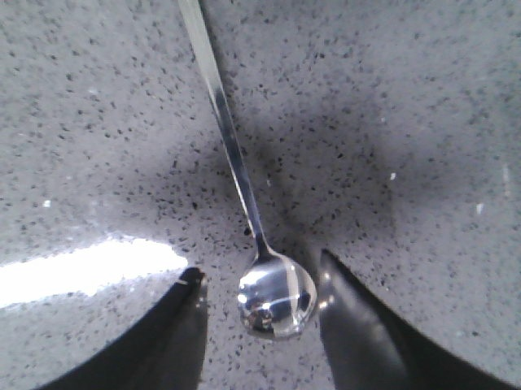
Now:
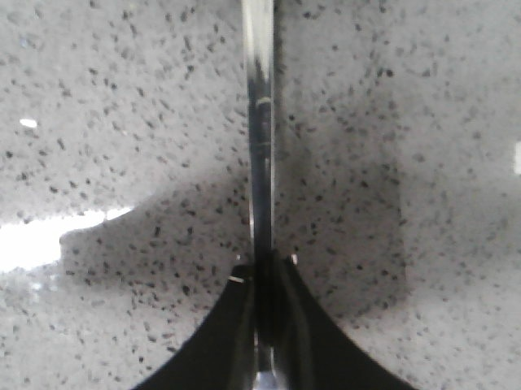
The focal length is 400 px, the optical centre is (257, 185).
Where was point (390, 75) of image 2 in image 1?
[322, 56]
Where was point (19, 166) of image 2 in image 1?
[86, 120]
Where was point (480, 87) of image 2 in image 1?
[382, 63]
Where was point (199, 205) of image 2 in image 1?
[202, 145]
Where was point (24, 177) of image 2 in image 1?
[88, 127]
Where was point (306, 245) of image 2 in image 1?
[275, 173]
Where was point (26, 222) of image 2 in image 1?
[88, 157]
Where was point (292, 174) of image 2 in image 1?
[263, 123]
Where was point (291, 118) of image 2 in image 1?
[261, 85]
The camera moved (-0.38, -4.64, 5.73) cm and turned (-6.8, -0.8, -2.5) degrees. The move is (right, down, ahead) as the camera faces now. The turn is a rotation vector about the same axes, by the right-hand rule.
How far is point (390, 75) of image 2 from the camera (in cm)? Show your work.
Same point in image 1: (322, 56)
Lens distortion: small
Corrected for the turn = (322, 56) rotated by (6.8, 0.8, 2.5) degrees = (338, 4)
Parallax in y = 4 - 75 = -71 px
Pixels from centre = 4 - 185 = -181 px
Depth = (focal length * move down - pixels from centre * move ahead) / parallax = (400 * (-4.64) - (-181) * 5.73) / (-71) = (-1856 - (-1037.13)) / (-71) = -818.87 / (-71) = 11.5 cm
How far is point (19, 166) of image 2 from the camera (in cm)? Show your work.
Same point in image 1: (86, 120)
Lens distortion: small
Corrected for the turn = (86, 120) rotated by (6.8, 0.8, 2.5) degrees = (92, 63)
Parallax in y = 63 - 166 = -103 px
Pixels from centre = 63 - 185 = -122 px
Depth = (focal length * move down - pixels from centre * move ahead) / parallax = (400 * (-4.64) - (-122) * 5.73) / (-103) = (-1856 - (-699.06)) / (-103) = -1156.94 / (-103) = 11.2 cm
